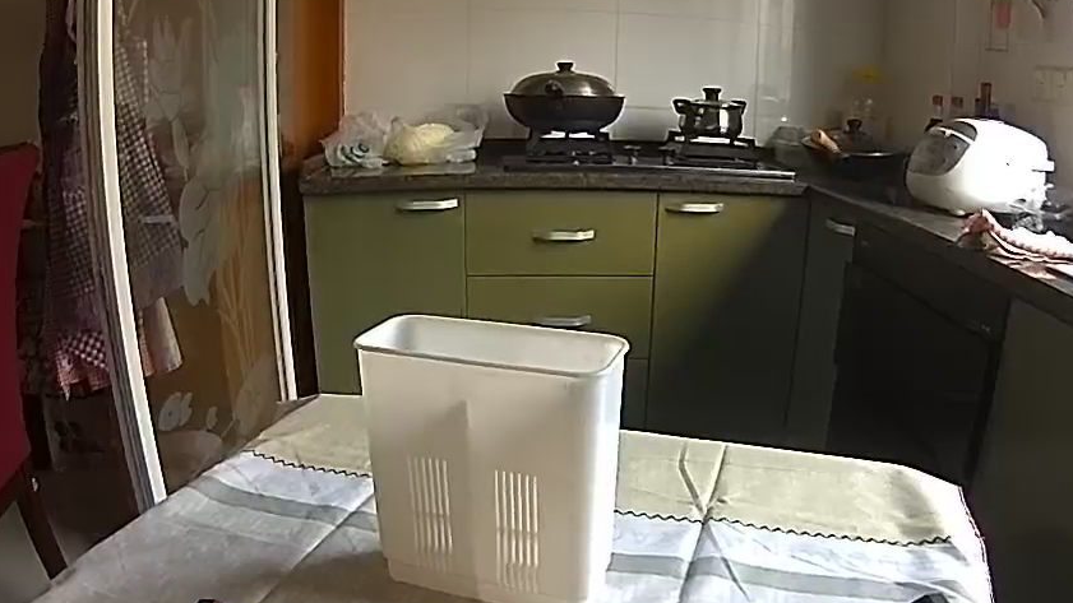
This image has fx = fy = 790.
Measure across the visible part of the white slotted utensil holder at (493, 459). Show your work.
Physical span ≈ 16.7 cm
Edges: (472, 600), (493, 323)
Span in pixels = sqrt((493 - 472)^2 + (600 - 323)^2) = 278 px
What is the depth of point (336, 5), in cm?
209.5
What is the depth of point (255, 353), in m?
1.60
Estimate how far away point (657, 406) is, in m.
2.12
